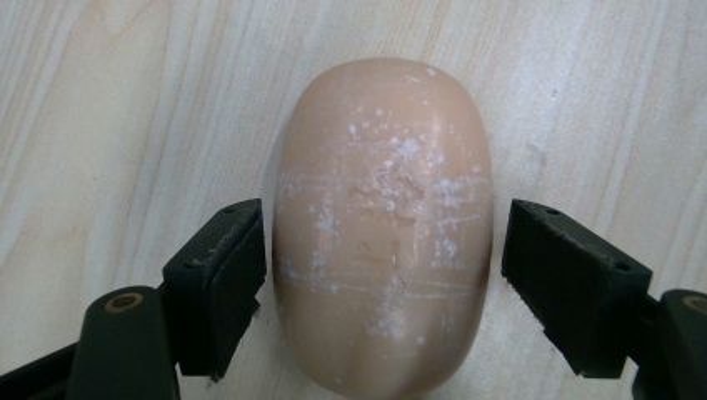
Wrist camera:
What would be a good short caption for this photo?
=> Scuffed oval bar between gripper fingers
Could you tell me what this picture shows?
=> A smooth, peach-coloured oval object with white scuffs and scratches lies on a pale wood-grain surface between two black gripper fingers.
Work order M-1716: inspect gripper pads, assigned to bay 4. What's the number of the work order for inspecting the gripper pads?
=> The work order number is M-1716.
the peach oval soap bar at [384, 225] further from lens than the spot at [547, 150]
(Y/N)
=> N
